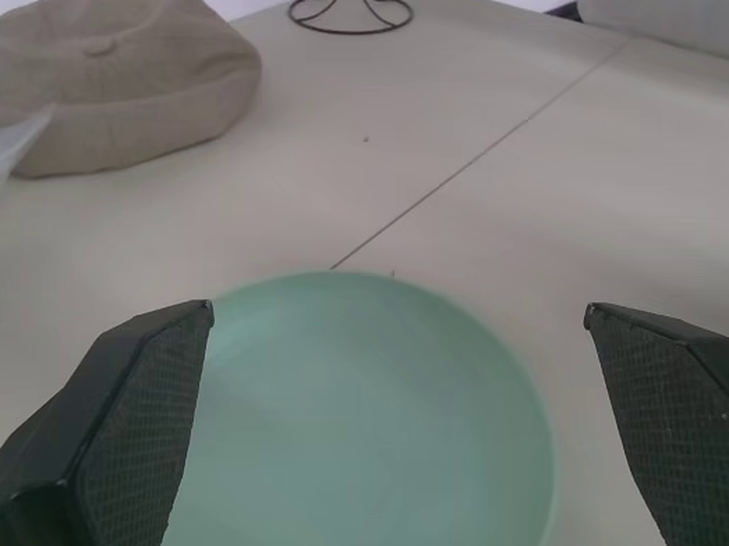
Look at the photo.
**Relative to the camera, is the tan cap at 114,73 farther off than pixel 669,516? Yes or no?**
Yes.

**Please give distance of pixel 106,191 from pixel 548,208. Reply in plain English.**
Around 32.2 cm.

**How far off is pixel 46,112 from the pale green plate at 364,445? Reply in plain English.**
Around 33.6 cm, point to point.

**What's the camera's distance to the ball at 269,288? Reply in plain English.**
I can't see the ball here.

